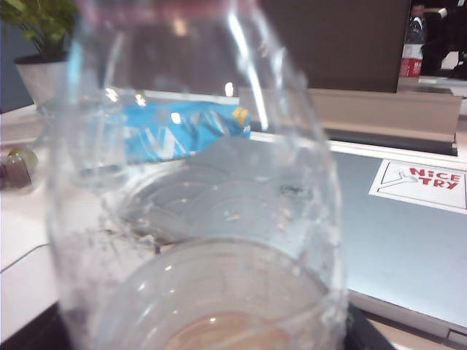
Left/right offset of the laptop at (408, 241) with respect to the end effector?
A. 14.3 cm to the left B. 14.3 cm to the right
B
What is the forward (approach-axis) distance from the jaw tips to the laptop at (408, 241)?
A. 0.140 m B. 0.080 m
A
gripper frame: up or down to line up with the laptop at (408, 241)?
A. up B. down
B
